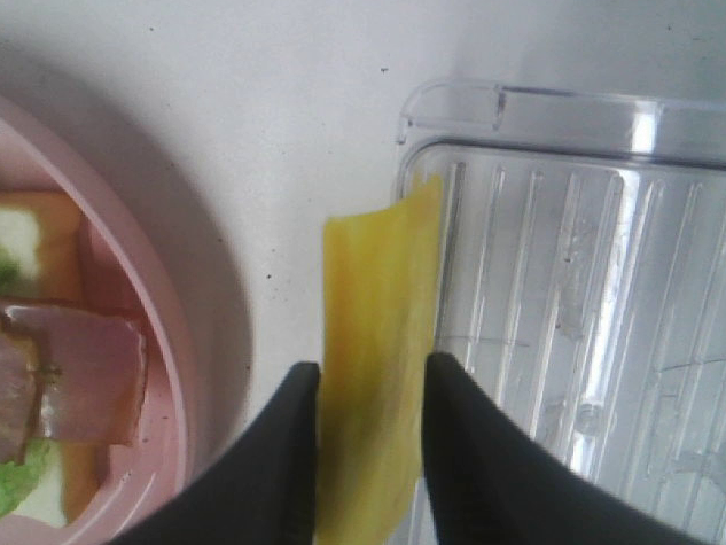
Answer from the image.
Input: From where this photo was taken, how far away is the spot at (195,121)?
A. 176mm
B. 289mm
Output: A. 176mm
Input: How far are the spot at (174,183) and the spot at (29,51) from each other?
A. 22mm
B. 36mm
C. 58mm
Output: C. 58mm
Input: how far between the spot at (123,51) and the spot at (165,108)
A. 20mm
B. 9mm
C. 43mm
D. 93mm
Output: A. 20mm
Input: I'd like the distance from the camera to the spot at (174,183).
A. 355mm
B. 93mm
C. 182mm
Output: C. 182mm
